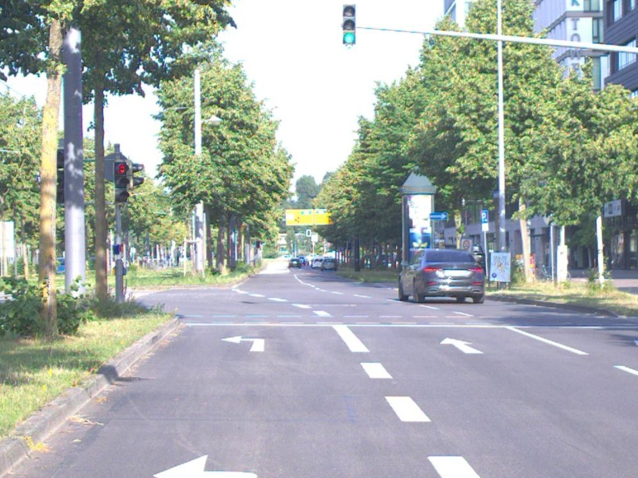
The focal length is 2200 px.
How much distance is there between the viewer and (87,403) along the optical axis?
18.8m

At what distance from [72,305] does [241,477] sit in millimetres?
16568

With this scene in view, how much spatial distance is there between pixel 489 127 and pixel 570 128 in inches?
310

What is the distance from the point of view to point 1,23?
2109cm

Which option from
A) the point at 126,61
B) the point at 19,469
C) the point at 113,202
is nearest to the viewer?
the point at 19,469

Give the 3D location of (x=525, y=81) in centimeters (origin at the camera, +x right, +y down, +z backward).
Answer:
(707, -537, -7550)

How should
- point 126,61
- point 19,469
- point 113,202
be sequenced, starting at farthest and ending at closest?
point 113,202, point 126,61, point 19,469

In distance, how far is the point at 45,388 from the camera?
19.7m

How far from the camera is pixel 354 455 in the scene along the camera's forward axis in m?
15.7

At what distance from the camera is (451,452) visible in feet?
52.5

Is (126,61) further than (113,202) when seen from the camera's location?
No

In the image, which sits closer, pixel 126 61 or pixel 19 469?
pixel 19 469

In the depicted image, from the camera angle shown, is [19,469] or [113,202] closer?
[19,469]

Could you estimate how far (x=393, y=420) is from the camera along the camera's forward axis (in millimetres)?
18811

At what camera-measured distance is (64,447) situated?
1608 centimetres

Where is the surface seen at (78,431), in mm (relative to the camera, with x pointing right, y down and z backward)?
(-1896, 1512, -17304)

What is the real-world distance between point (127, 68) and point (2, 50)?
58.0 feet

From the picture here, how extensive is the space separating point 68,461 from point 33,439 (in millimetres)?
292

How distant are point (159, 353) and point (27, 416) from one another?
12.0 m

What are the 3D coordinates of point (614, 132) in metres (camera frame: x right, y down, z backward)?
(7.87, -2.82, -58.72)

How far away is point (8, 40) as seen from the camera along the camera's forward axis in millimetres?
21281

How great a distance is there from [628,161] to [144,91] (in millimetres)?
19749

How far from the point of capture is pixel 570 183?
219 feet
